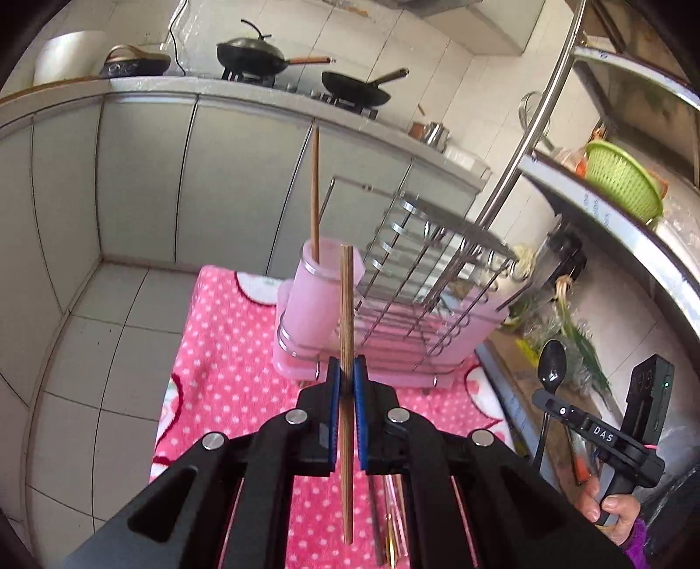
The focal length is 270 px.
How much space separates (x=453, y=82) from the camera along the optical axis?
1.132m

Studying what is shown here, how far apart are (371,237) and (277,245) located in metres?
0.388

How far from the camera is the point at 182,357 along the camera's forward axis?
269 millimetres

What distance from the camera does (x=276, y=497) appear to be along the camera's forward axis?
0.158ft

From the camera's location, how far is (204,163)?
727 millimetres

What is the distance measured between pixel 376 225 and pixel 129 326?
1.030 meters

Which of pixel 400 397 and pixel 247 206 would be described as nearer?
pixel 400 397

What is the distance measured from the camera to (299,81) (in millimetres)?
1017

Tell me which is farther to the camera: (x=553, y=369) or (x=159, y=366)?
(x=159, y=366)

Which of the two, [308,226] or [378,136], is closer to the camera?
[378,136]

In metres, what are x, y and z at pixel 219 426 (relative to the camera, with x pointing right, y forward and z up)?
(-0.134, 0.236, -0.135)

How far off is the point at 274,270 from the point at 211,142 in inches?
22.98

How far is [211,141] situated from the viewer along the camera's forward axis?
685 mm

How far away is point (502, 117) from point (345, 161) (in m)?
0.829

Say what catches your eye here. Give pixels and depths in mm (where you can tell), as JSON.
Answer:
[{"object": "dish rack", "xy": [419, 279]}, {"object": "wooden chopstick", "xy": [346, 301], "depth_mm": 126}, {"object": "pink cup", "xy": [322, 301], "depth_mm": 252}, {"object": "spoon", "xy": [551, 366], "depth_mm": 218}]

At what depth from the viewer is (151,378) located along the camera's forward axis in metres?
0.640

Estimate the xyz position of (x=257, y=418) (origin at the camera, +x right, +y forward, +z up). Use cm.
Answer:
(-9.9, 26.3, -13.3)

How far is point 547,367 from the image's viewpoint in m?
0.221
